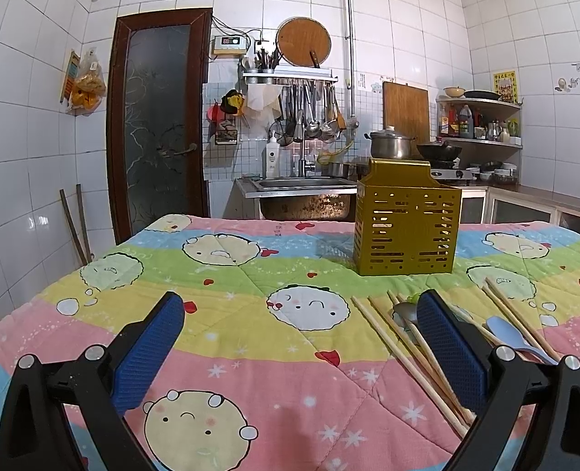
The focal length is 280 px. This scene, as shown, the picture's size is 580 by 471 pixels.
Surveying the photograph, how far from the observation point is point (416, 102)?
178.8cm

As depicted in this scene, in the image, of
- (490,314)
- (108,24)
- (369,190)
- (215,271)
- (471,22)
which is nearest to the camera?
(490,314)

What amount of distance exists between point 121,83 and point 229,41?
706 millimetres

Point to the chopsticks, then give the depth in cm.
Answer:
(395,349), 22.9 cm

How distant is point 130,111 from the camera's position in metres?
1.384

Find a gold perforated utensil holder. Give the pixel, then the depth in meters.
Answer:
[407,228], 0.369 meters

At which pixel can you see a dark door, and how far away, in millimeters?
(157, 125), 1458 millimeters

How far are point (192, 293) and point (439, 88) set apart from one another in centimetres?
236.0

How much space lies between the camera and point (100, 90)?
4.065 ft

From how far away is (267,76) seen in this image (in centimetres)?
143.7

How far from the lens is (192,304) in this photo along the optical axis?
1.005 feet

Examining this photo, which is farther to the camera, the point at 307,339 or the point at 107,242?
the point at 107,242

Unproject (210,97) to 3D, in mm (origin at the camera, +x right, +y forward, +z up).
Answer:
(-475, 1474, 801)

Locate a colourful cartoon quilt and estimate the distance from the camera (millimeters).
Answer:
[253, 290], 348 millimeters

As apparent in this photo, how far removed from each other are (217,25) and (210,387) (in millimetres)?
1844

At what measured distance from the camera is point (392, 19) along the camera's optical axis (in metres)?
1.572

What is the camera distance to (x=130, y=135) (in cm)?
142.9

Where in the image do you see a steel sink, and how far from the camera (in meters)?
[299, 187], 1.230 meters

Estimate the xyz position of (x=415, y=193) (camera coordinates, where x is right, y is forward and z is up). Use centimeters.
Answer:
(17.0, 35.5, 5.5)

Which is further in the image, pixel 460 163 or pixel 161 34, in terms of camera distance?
pixel 460 163

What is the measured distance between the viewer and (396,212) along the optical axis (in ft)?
1.197

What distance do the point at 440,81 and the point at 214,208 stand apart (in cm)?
200.4
